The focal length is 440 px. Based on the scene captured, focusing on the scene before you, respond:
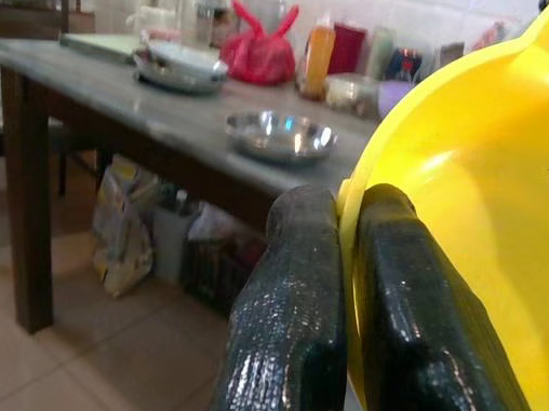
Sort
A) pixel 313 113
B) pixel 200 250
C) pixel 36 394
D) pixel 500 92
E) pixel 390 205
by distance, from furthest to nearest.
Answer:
pixel 200 250 → pixel 36 394 → pixel 313 113 → pixel 500 92 → pixel 390 205

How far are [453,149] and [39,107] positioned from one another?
0.91 metres

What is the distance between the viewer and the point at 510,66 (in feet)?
0.36

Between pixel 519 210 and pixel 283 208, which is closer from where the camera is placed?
pixel 283 208

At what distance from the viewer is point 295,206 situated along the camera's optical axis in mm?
82

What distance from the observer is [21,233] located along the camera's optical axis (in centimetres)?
100.9

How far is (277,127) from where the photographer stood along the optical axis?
0.63 m

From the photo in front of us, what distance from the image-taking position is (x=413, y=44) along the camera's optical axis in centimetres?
101.2

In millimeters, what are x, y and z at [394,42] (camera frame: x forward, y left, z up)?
(1025, -291, 394)

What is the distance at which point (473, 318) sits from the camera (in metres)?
0.06

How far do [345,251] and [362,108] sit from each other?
2.712 ft

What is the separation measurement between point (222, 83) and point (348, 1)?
50.5cm

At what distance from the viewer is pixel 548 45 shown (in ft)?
0.38

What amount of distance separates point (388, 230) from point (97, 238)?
4.384ft

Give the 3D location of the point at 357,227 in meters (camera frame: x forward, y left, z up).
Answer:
(0.085, -0.016, -0.004)

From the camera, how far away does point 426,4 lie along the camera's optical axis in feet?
3.26

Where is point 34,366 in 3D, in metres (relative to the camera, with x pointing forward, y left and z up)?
(1.061, 0.552, -0.369)

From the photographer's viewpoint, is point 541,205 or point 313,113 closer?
point 541,205

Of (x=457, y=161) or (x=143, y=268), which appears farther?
(x=143, y=268)

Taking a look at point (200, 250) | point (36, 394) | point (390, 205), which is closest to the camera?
point (390, 205)

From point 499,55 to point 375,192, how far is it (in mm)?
49

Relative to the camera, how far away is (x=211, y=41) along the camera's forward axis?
116.9cm

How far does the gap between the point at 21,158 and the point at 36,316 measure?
42.5 cm
